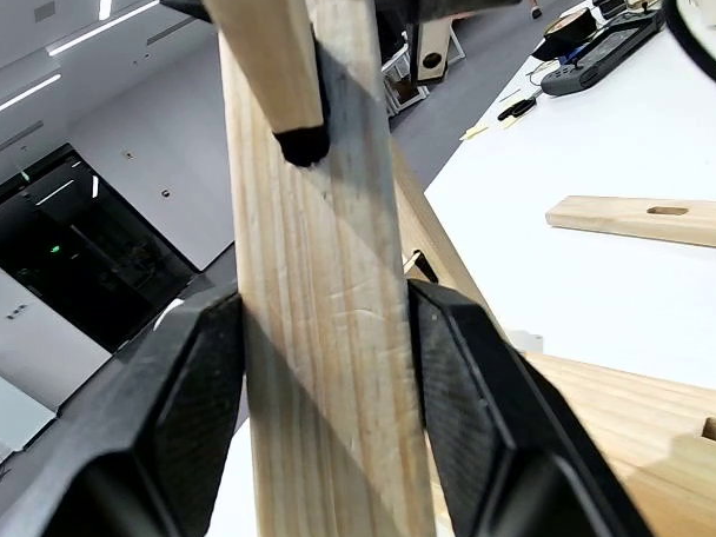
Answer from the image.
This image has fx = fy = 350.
Operator: distance camera the point at column 319, row 270
Robot: 84 millimeters.
Operator: How far back from the lens is the point at column 327, row 339?
Robot: 82 millimeters.
Operator: From where this photo was taken, how far away is the point at column 421, row 398?
Robot: 81 millimeters.
Operator: How far back from the lens is the point at column 442, row 375?
Robot: 69 millimeters.
Operator: Is the point at column 232, row 161 further back in the scene than the point at column 611, row 51?
Robot: No.
Operator: What distance is there between the point at column 442, row 375 and the point at column 232, row 161?
Robot: 70 millimeters.
Operator: Camera distance of the point at column 304, row 504?
Robot: 78 millimeters.
Operator: Compute the norm of the vector from the point at column 319, row 270 to the point at column 611, row 51.
Robot: 853 millimeters.
